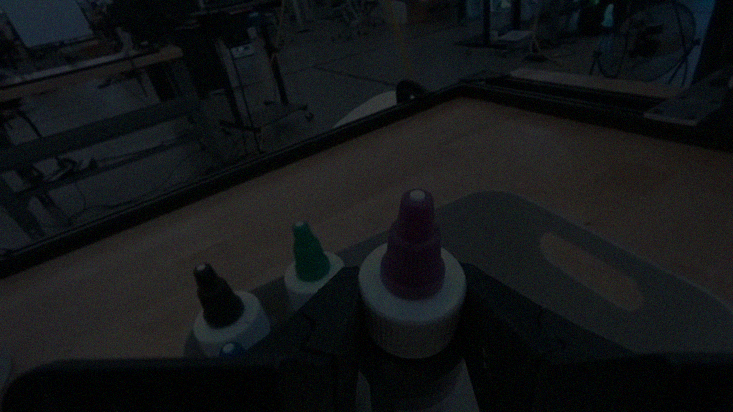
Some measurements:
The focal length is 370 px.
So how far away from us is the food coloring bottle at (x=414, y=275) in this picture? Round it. roughly 3 inches
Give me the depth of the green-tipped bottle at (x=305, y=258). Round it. roughly 6 inches
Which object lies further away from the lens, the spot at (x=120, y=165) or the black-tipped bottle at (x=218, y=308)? the spot at (x=120, y=165)
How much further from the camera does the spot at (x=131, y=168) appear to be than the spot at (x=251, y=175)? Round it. roughly 94 inches
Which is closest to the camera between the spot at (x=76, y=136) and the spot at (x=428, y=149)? the spot at (x=428, y=149)
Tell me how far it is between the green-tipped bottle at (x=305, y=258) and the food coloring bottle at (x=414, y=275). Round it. roughly 3 inches
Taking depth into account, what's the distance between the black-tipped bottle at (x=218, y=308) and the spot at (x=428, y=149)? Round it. roughly 15 inches
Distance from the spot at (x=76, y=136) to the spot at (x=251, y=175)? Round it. roughly 95 inches
